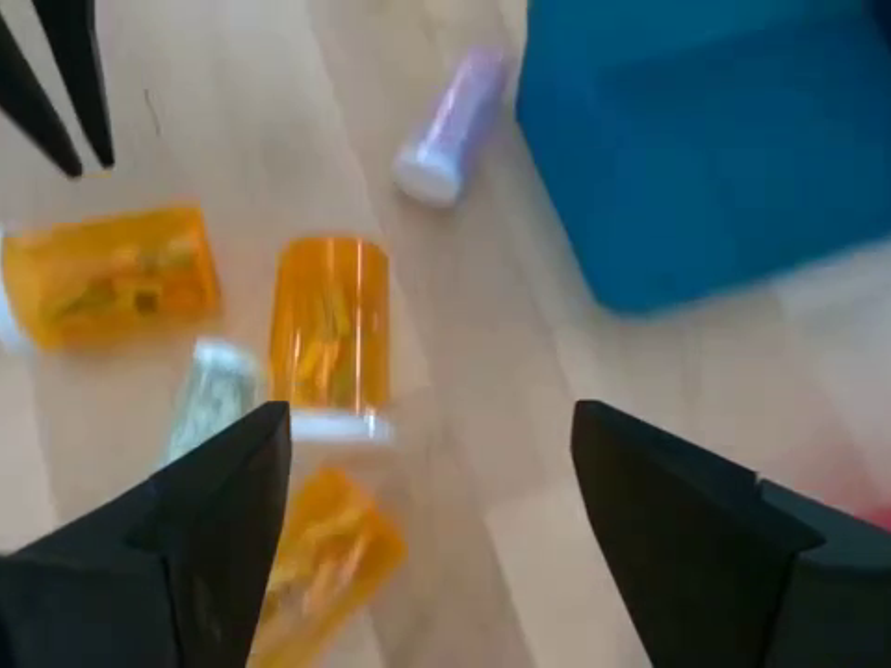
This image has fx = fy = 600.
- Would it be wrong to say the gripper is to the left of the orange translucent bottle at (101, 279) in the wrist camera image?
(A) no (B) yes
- B
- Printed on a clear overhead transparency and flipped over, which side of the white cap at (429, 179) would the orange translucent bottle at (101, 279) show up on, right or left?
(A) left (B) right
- B
